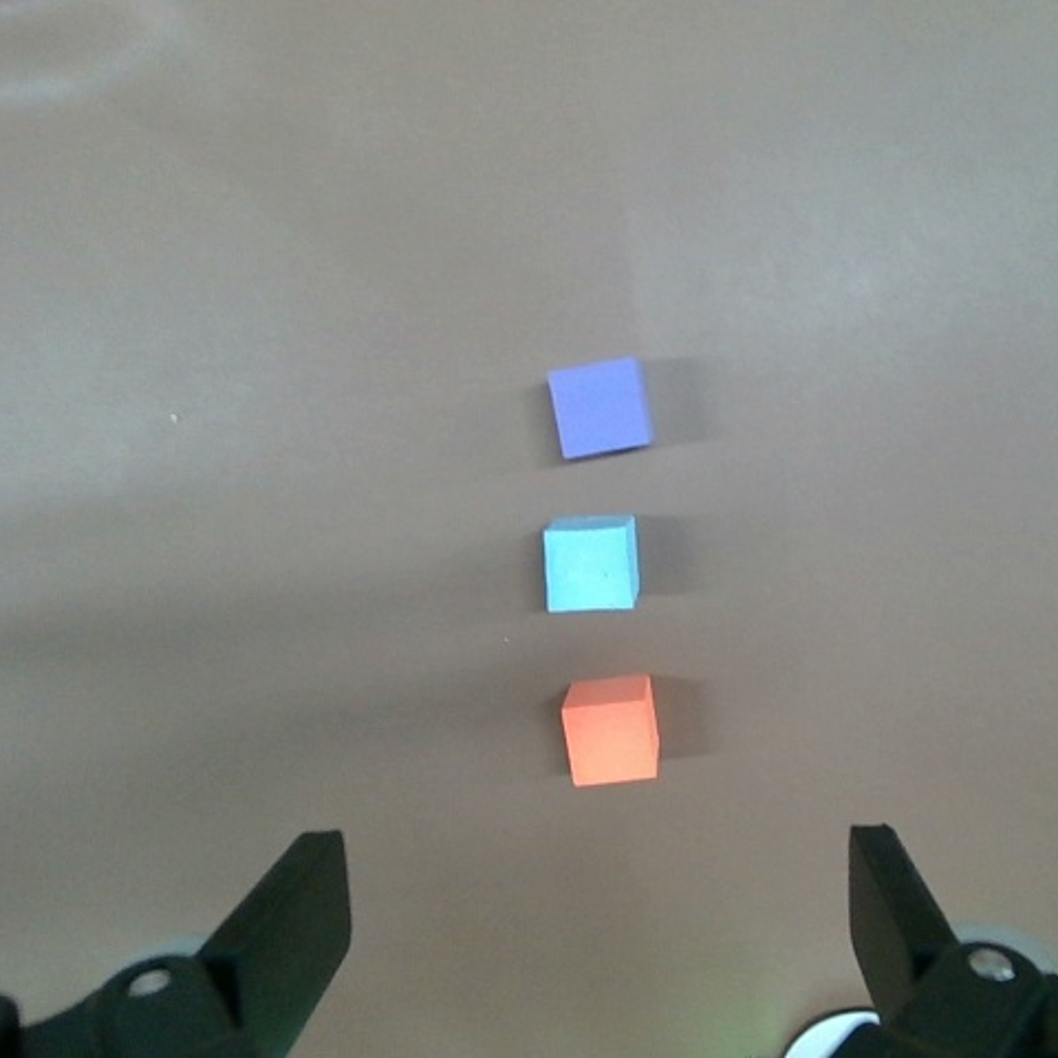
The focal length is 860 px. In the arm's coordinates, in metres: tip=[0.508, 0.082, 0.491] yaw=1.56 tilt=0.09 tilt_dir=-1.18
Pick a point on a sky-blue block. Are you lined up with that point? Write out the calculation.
Sky-blue block: at (589, 552)
Spot straight below the gripper: (688, 513)
Gap right in the picture ~ -0.067 m
Gap up in the picture ~ -0.019 m
Picture right, in the arm's axes = (cos(yaw), sin(yaw)) = (cos(1.56), sin(1.56)) = (0.011, 1.000)
Picture up, in the arm's axes = (-sin(yaw), cos(yaw)) = (-1.000, 0.011)
Move = gap right * picture right + gap up * picture up = -0.067 * (0.011, 1.000) + (-0.019) * (-1.000, 0.011) = (0.018, -0.067) m
Target = tip + move = (0.508, 0.082) + (0.018, -0.067) = (0.526, 0.015) m
Length of the move = sqrt(0.018**2 + (-0.067)**2) = 0.069 m
Lined up (within 0.02 m)? 0.069 >= 0.02, so no
